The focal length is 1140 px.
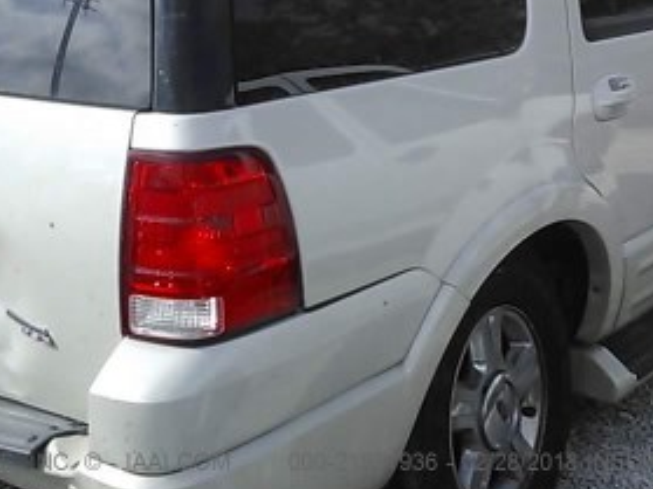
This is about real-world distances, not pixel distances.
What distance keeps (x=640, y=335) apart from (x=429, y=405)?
3.86 feet

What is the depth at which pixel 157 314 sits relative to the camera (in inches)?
79.6

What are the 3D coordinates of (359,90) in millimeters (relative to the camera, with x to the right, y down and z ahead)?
(64, -306, 2253)

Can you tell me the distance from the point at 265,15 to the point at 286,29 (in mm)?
56

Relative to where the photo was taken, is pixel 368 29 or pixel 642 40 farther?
pixel 642 40

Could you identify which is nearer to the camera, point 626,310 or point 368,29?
point 368,29

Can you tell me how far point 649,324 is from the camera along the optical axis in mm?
3609

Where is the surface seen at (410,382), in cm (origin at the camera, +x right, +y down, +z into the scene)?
(17, 29, 242)

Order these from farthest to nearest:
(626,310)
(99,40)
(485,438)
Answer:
(626,310)
(485,438)
(99,40)

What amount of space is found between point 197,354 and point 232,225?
0.77 ft

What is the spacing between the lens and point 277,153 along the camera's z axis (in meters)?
2.06

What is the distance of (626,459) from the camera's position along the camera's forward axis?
3622 millimetres

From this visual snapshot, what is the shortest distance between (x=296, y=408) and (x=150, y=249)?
433 mm

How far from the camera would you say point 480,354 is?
2.79 m

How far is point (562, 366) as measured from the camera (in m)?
3.08

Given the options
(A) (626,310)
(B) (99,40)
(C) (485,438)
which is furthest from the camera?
(A) (626,310)

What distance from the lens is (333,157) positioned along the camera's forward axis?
217cm

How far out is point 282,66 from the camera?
6.92 feet

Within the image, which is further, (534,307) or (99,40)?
(534,307)

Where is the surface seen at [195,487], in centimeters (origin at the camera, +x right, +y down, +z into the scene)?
(-23, 43, 203)

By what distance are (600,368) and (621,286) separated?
0.24 m

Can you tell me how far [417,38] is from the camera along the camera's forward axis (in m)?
2.43

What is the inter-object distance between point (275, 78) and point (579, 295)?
1.50 metres
